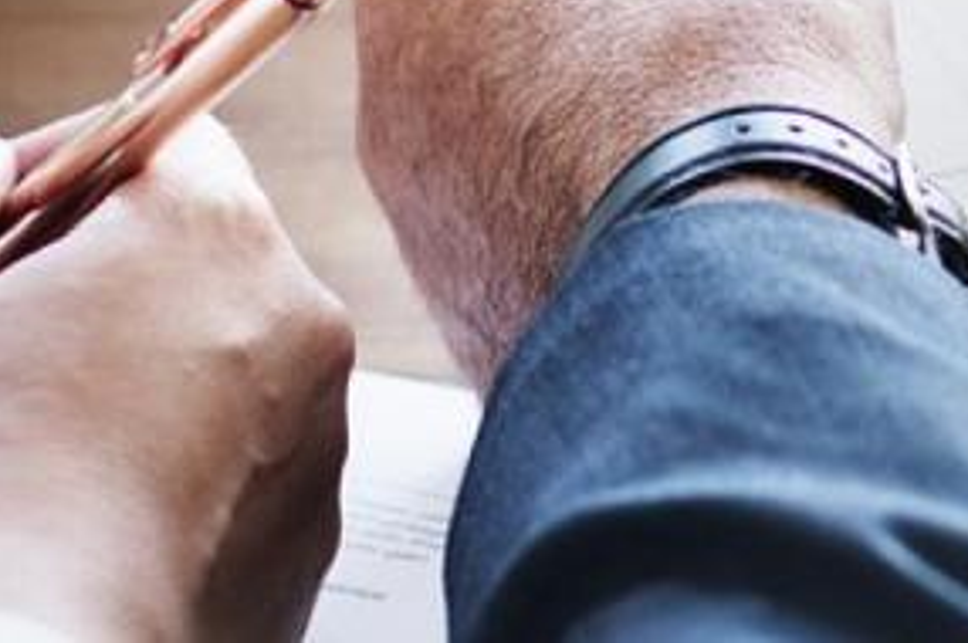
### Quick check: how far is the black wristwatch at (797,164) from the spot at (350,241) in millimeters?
186

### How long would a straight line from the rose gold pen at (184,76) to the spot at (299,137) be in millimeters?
189

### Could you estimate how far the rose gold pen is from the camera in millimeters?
770

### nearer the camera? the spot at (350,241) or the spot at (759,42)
spot at (759,42)

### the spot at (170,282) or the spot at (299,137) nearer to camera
spot at (170,282)

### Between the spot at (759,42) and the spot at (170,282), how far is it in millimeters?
117

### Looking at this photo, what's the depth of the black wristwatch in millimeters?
749

